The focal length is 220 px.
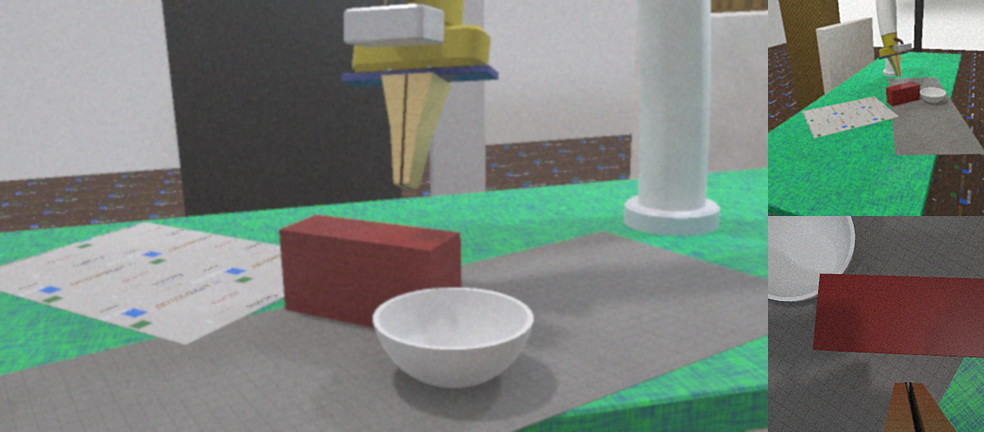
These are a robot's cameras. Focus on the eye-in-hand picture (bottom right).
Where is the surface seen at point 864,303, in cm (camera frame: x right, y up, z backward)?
(-0.6, 1.3, -13.4)

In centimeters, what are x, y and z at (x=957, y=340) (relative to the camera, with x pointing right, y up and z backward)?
(4.8, -1.0, -12.5)

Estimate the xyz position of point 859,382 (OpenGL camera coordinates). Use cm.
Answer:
(-1.3, -5.0, -19.1)

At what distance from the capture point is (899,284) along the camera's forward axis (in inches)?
5.24

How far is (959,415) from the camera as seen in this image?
179 millimetres

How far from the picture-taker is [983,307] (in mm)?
126

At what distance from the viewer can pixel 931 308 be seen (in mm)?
129

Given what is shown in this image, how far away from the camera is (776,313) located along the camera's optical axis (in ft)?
0.681

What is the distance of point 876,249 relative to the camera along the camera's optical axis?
0.678ft

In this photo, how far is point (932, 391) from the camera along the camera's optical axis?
0.183 meters

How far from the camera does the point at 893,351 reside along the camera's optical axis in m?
0.128

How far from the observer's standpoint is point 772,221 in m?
0.199
